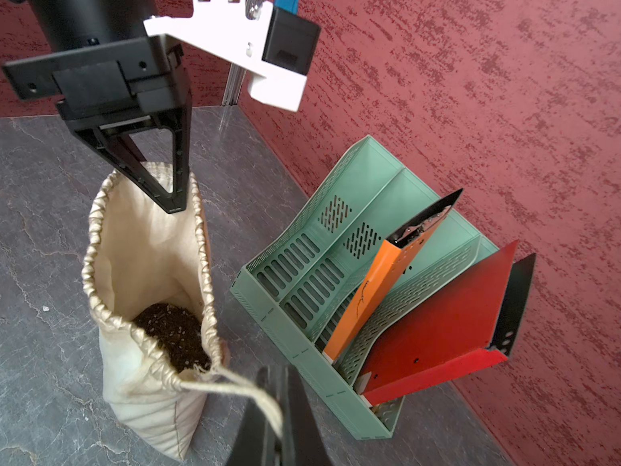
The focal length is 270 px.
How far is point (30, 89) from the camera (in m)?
0.113
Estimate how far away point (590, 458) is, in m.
0.474
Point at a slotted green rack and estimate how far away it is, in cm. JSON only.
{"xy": [304, 280], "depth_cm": 59.4}
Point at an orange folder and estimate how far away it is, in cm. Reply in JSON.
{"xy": [400, 247], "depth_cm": 28.4}
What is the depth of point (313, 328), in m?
0.524
